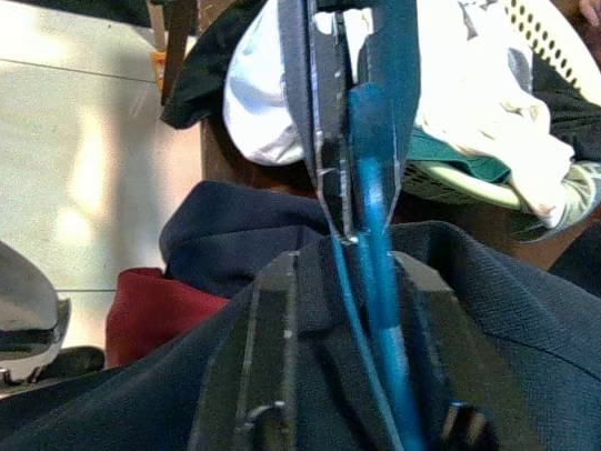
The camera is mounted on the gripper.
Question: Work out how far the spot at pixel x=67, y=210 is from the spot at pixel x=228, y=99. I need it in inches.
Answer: 32.0 in

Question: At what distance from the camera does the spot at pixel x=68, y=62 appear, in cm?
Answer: 105.9 cm

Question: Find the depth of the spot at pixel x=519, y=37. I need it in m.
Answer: 0.434 m

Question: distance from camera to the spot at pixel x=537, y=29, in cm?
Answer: 44.2 cm

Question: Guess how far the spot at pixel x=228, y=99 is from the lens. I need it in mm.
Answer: 301 mm

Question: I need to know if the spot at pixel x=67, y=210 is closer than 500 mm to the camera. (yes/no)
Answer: no

